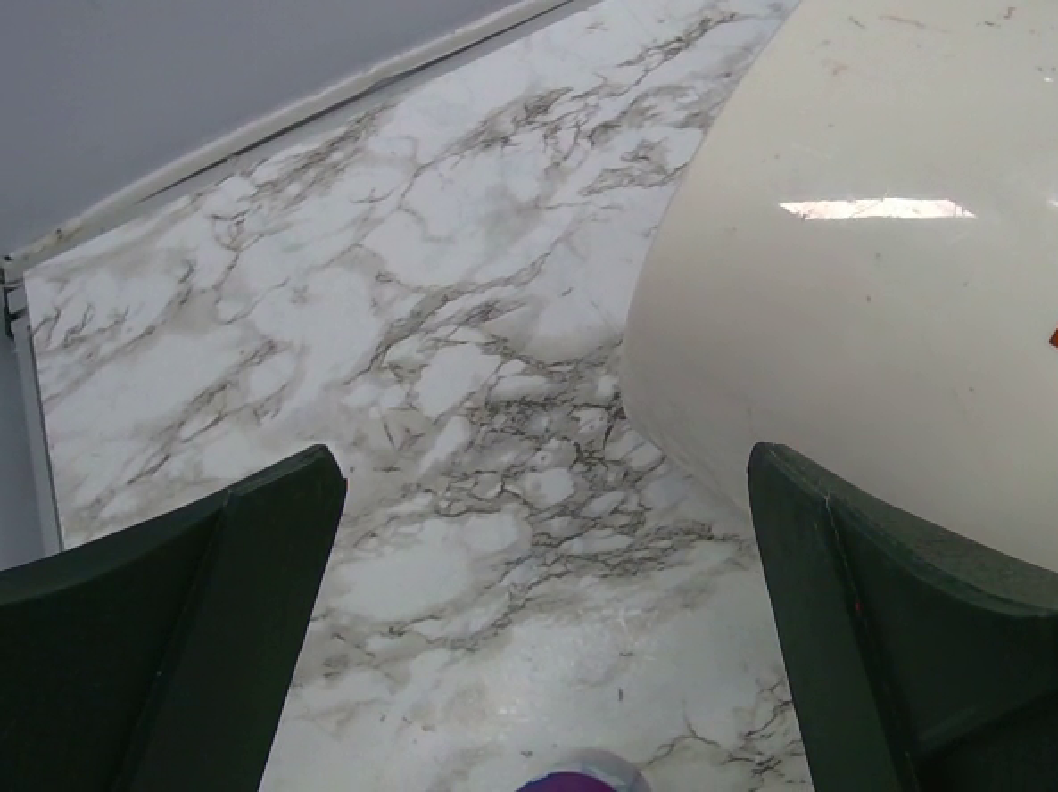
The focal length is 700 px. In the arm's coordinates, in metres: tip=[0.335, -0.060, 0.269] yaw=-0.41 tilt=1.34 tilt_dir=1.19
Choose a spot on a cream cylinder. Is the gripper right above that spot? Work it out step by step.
Cream cylinder: pixel (892, 239)
Going straight down, the gripper lands at: (625, 615)
Gap right in the picture ≈ 0.087 m
Gap up in the picture ≈ 0.061 m
Picture right, in the arm's axes = (cos(yaw), sin(yaw)) = (cos(-0.41), sin(-0.41)) = (0.917, -0.399)
Picture up, in the arm's axes = (-sin(yaw), cos(yaw)) = (0.399, 0.917)
Move = gap right × picture right + gap up × picture up = 0.087 × (0.917, -0.399) + 0.061 × (0.399, 0.917) = (0.104, 0.021) m
Target = tip + move = (0.335, -0.060) + (0.104, 0.021) = (0.439, -0.039) m
Length of the move = √(0.104² + 0.021²) = 0.106 m
Lined up (within 0.02 m)? 0.106 ≥ 0.02, so no
